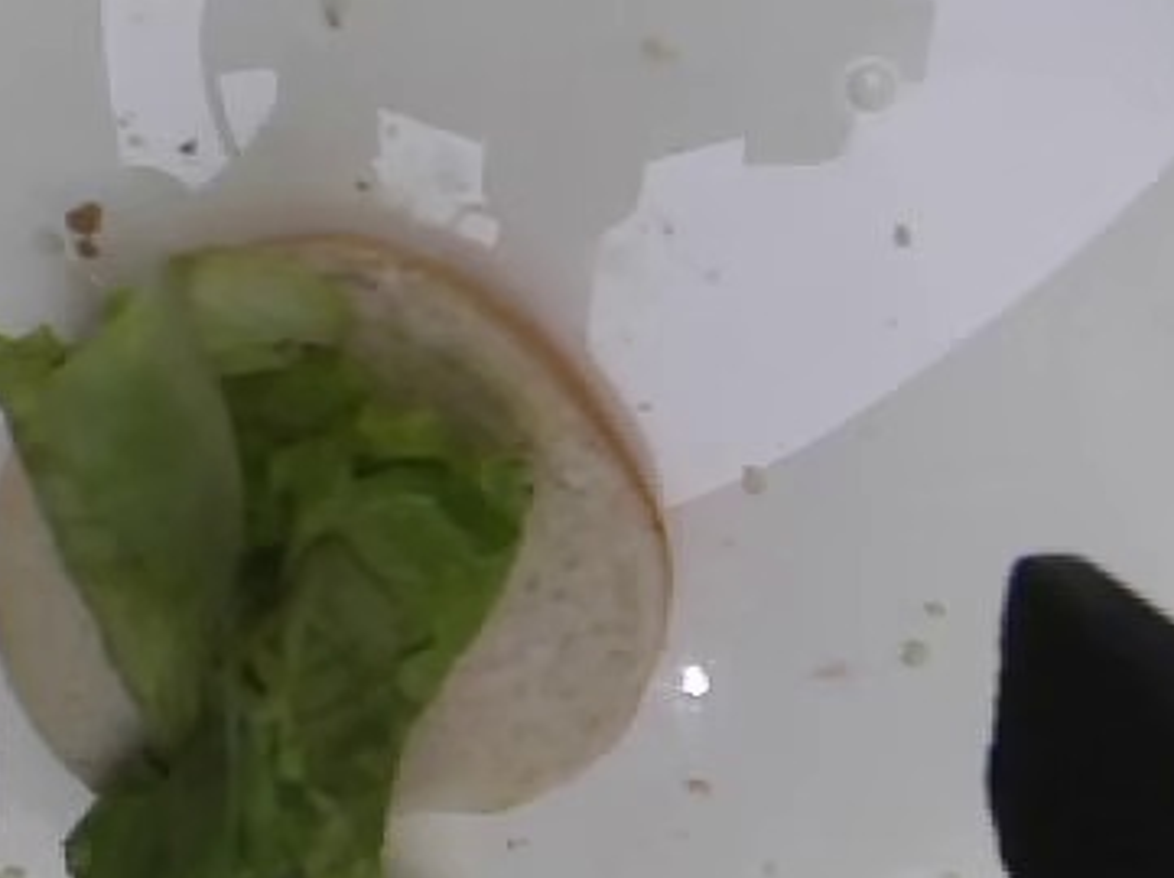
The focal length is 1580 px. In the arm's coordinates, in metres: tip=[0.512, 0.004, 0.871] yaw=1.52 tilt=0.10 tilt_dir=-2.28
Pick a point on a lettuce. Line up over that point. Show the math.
Lettuce: at (362, 554)
Going straight down, the gripper lands at: (543, 270)
Offset right in the picture ≈ -0.020 m
Offset up in the picture ≈ -0.026 m
Picture right, in the arm's axes = (cos(yaw), sin(yaw)) = (cos(1.52), sin(1.52)) = (0.051, 0.999)
Picture up, in the arm's axes = (-sin(yaw), cos(yaw)) = (-0.999, 0.051)
Move = offset right × picture right + offset up × picture up = -0.020 × (0.051, 0.999) + (-0.026) × (-0.999, 0.051) = (0.025, -0.021) m
New position = tip + move = (0.512, 0.004) + (0.025, -0.021) = (0.537, -0.017) m
Length of the move = √(0.025² + (-0.021)²) = 0.033 m
Lined up before moving (within 0.02 m)? 0.033 ≥ 0.02, so no
